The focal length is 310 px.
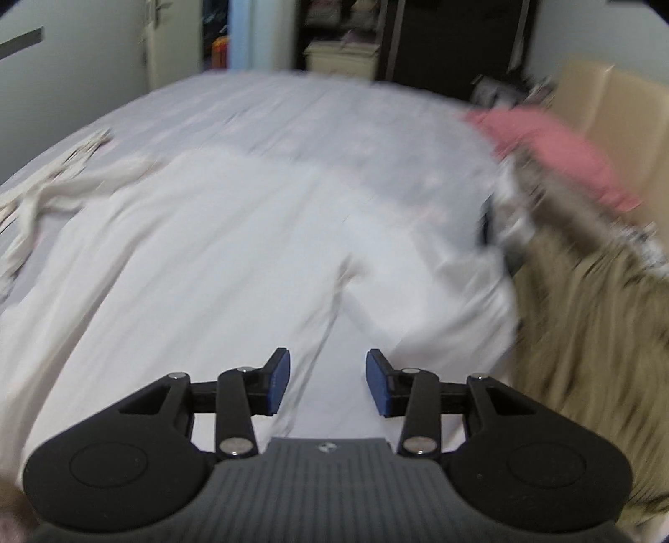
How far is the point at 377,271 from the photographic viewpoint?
1.277ft

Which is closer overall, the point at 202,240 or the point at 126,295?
the point at 126,295

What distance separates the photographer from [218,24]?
2781 millimetres

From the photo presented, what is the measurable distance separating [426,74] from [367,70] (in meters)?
0.461

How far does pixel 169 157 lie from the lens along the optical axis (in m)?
0.571

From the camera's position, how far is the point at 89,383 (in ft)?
0.784

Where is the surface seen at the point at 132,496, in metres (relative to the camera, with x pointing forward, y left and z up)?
(0.038, 0.036, -0.039)

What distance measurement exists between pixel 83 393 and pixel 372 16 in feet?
8.892

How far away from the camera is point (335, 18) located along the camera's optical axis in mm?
1824

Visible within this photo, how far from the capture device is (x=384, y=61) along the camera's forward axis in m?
1.889

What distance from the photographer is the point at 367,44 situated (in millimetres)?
1897

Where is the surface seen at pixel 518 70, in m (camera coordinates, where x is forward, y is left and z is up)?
(1.531, -1.319, 1.500)

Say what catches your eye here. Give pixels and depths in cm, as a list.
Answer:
- pillow (556, 150): 63.0 cm
- bed (314, 109): 84.7 cm

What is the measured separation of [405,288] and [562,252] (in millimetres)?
203

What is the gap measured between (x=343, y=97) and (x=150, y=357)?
3.531 feet

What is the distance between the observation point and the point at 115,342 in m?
0.277

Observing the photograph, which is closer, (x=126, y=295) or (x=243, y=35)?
(x=126, y=295)

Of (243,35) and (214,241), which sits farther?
(243,35)
